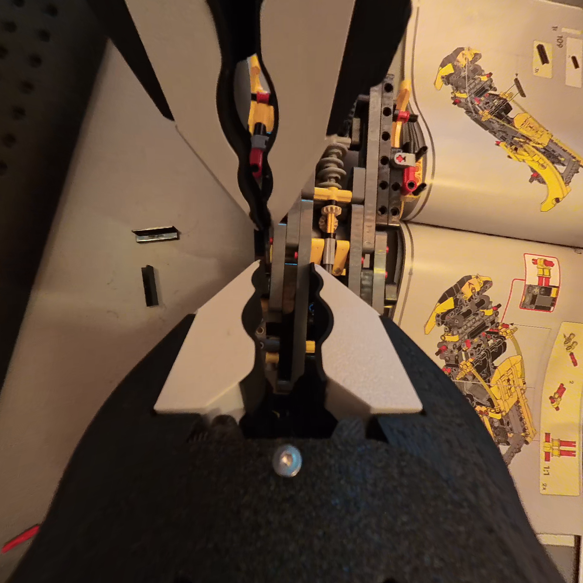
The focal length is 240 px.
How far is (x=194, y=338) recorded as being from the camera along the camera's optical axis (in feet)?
0.28

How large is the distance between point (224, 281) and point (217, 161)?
114mm

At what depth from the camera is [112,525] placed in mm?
41

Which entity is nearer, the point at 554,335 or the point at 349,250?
the point at 349,250

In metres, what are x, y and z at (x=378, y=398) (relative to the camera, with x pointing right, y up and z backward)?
(0.023, -0.028, -0.065)

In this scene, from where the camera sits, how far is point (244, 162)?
108mm

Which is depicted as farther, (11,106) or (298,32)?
(11,106)

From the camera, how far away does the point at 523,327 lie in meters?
0.21

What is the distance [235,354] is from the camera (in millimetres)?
78

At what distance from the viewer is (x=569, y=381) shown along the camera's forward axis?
0.728 feet

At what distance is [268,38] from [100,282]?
203 mm

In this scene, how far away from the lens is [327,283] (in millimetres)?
114

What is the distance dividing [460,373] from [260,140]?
241 millimetres

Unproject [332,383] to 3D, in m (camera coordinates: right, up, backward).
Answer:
(0.012, -0.026, -0.069)

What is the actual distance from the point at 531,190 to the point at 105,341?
35.2cm

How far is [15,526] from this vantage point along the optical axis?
0.18 meters

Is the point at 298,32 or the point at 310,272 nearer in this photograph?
the point at 298,32
